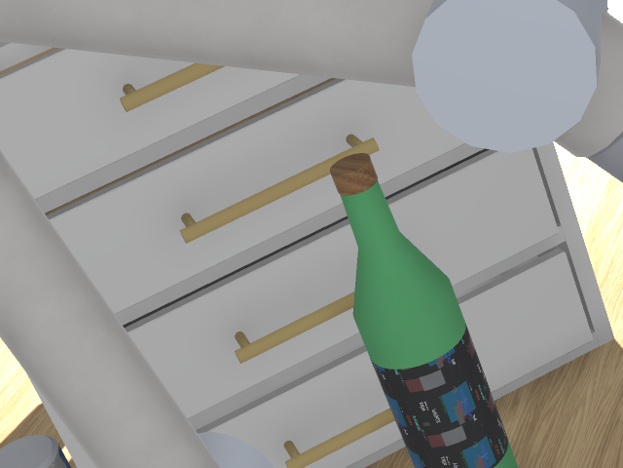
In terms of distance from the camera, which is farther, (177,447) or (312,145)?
(312,145)

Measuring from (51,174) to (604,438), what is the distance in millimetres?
477

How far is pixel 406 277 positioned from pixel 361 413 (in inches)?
7.90

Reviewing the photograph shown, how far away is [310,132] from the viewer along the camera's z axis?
1.059m

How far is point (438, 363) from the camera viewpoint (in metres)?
1.012

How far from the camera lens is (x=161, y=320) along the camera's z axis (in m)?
1.073

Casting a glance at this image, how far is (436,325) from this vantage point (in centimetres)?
100.2

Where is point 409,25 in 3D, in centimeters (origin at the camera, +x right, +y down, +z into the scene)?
(5.1, -10.8, 72.5)

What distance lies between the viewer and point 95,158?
101.5cm

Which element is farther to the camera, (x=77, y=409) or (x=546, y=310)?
(x=546, y=310)

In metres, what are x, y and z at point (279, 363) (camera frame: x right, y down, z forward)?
(-0.025, 0.103, 1.116)

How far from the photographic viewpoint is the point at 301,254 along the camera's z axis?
1091 millimetres

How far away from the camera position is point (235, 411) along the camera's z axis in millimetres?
1129

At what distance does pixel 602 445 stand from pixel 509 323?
0.427 ft

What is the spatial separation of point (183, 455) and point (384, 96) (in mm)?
311

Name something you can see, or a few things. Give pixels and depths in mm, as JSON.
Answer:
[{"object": "bottle", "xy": [418, 336], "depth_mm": 1000}]

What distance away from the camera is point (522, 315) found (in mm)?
1171

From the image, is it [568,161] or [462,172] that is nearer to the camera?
[462,172]
